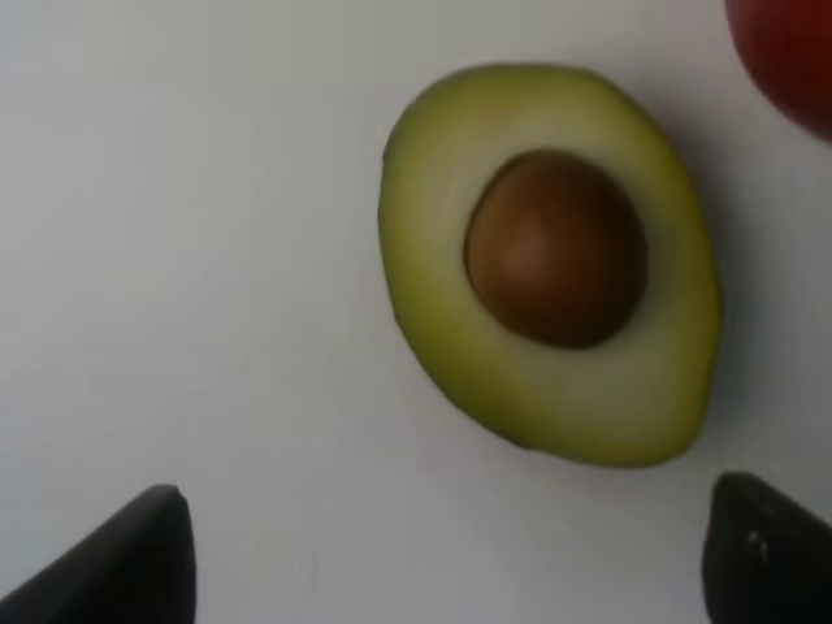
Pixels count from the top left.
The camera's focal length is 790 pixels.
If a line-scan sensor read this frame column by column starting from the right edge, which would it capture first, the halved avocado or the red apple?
the red apple
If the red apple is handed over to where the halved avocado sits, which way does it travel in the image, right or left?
left
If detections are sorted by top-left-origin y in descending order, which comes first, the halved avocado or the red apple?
the halved avocado
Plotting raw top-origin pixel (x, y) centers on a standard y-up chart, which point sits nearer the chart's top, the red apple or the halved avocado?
the halved avocado
